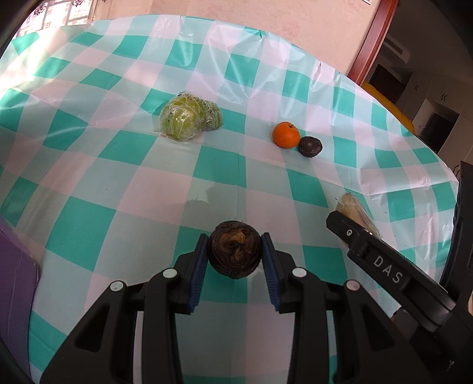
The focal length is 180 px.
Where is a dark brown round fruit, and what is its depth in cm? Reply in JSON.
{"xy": [235, 253], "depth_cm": 10.2}
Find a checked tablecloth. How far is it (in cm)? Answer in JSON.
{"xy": [148, 207], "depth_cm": 14.1}
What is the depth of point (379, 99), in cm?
86.8
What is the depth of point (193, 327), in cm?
9.2
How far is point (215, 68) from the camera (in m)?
0.26
